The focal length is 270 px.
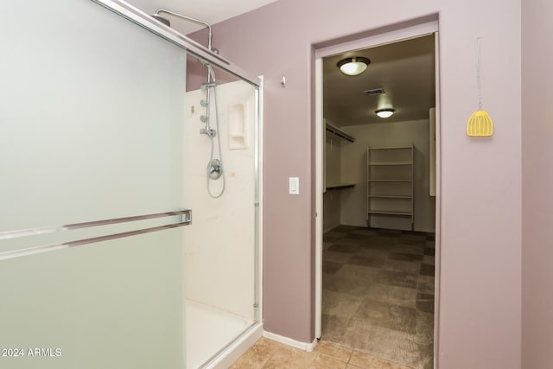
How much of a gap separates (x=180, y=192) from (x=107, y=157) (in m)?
0.38

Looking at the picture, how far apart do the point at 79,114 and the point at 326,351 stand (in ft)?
6.33

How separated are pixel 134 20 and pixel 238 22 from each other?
42.3 inches

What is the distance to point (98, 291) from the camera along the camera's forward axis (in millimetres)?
1091

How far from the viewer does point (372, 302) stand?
8.45 feet

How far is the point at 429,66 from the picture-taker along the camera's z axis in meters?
3.03

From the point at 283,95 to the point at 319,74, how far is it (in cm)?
28

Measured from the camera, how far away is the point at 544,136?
107 cm

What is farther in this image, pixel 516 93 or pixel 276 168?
pixel 276 168

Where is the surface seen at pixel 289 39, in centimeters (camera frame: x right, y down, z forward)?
(9, -99, 187)

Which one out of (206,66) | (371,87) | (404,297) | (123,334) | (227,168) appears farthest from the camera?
(371,87)

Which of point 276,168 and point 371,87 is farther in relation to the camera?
point 371,87

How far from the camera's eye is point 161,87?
1.31 metres

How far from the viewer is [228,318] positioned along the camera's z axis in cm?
214

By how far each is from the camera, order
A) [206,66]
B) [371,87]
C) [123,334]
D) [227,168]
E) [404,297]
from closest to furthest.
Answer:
1. [123,334]
2. [206,66]
3. [227,168]
4. [404,297]
5. [371,87]

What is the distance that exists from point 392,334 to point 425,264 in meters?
1.99

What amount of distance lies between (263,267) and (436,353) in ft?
3.76

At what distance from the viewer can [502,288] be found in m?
1.34

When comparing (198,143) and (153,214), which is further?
(198,143)

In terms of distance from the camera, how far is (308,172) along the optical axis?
1.81 metres

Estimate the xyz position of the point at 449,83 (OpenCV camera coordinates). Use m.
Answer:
(0.90, -0.53, 1.43)

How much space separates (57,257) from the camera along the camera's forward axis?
98cm

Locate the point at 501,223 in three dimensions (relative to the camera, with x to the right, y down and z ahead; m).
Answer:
(1.10, 0.19, 1.34)
